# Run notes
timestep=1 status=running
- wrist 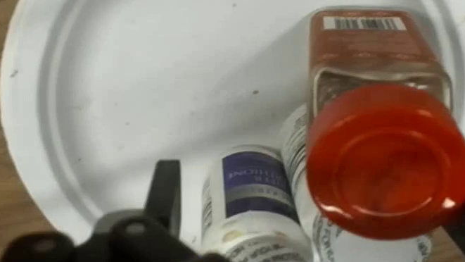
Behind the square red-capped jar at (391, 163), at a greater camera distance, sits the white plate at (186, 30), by 9 centimeters.
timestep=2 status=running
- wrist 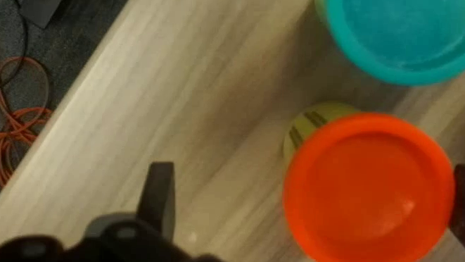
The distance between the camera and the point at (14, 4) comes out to 125 centimeters.
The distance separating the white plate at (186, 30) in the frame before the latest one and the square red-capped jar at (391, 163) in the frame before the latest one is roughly 12 centimeters.
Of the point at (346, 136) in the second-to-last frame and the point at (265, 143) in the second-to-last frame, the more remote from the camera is the point at (265, 143) in the second-to-last frame.
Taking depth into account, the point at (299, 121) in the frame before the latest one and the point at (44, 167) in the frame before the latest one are 12 centimeters apart.
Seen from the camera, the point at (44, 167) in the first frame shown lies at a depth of 24 centimeters.
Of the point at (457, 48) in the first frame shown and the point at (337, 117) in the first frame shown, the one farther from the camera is the point at (457, 48) in the first frame shown.
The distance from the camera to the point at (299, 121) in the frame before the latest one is 24 centimeters.
